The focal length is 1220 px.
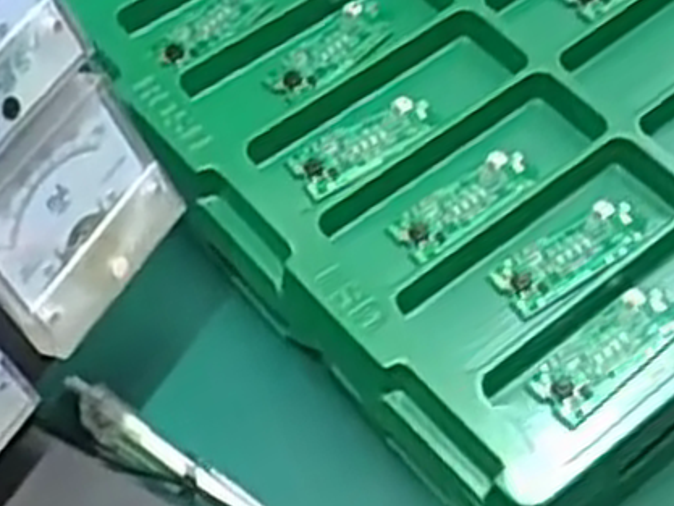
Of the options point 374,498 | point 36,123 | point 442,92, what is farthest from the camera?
point 442,92

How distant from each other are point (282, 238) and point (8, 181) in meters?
0.110

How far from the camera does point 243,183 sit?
1.422 feet

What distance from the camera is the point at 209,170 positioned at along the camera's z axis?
17.25 inches

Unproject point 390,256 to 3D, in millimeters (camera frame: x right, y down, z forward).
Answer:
(19, 1, 427)

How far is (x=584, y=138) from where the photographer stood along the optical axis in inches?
17.88

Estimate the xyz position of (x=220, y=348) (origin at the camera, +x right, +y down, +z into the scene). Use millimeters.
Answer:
(-43, 35, 452)

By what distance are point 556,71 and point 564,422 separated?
14.1cm

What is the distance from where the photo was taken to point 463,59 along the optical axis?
0.485 meters

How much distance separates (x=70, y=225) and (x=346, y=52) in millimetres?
162

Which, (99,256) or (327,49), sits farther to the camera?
(327,49)

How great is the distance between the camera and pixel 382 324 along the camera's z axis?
1.315ft

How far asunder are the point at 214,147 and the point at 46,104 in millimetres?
106

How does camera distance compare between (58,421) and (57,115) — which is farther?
(58,421)

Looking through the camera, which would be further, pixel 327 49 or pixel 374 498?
pixel 327 49

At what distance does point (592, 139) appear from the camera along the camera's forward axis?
453 millimetres

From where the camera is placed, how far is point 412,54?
482 millimetres

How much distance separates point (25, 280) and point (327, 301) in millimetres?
102

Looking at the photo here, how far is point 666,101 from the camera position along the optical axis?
45.4 cm

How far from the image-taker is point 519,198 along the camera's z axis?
0.441 metres

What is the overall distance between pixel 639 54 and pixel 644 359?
133 mm

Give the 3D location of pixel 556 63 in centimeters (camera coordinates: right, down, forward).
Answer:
(8.3, -7.2, 46.1)

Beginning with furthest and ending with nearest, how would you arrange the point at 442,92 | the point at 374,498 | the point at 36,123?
1. the point at 442,92
2. the point at 374,498
3. the point at 36,123
